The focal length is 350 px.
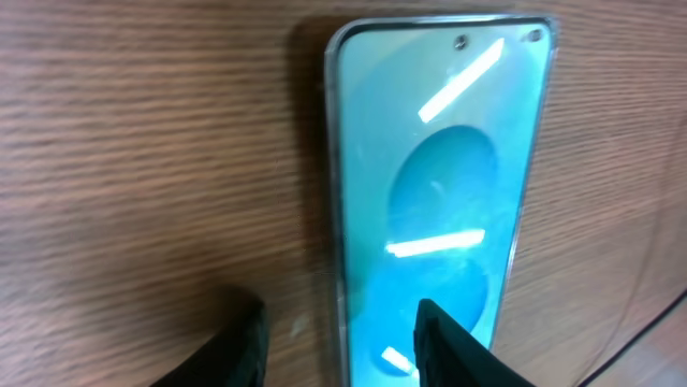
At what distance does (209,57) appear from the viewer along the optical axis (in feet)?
0.228

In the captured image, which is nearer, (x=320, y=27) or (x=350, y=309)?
(x=320, y=27)

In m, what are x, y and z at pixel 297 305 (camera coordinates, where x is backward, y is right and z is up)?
(-0.103, -0.014, -0.033)

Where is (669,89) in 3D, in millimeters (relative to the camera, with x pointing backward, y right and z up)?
(-162, 152, 49)

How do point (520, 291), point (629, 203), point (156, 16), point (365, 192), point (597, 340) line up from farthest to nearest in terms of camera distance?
point (597, 340)
point (629, 203)
point (520, 291)
point (365, 192)
point (156, 16)

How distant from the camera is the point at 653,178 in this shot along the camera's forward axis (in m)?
0.189

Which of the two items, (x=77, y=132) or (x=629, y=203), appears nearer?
(x=77, y=132)

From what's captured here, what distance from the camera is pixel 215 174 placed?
0.079 m

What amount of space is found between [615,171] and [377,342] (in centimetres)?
14.5

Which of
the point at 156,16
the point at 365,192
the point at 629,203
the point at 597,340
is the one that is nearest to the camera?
the point at 156,16

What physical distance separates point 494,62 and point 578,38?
0.184 feet

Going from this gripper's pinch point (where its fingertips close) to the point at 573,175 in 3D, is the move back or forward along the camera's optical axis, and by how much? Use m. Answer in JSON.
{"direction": "forward", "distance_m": 0.054}

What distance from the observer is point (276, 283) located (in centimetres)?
9.7

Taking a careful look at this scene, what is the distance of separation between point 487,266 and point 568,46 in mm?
80

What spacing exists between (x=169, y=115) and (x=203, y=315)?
5.1cm

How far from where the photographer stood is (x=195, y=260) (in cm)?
8.4

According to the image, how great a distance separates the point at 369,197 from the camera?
0.089m

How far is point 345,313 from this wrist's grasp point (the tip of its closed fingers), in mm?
8

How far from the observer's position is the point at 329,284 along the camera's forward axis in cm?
10.6

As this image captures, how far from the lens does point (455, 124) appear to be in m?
0.091

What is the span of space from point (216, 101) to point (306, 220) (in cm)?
3.8

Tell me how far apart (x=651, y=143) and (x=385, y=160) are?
0.556 feet

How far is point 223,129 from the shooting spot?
0.248 ft

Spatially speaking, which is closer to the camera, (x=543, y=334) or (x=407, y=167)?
(x=407, y=167)

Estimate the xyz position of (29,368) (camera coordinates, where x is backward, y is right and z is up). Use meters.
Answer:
(-0.075, -0.068, -0.038)

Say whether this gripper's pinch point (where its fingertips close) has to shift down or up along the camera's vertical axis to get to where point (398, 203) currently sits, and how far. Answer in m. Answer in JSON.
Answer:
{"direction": "up", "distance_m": 0.031}

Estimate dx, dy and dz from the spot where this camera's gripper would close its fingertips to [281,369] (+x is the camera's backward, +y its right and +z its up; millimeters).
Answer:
(-15, -19, -22)
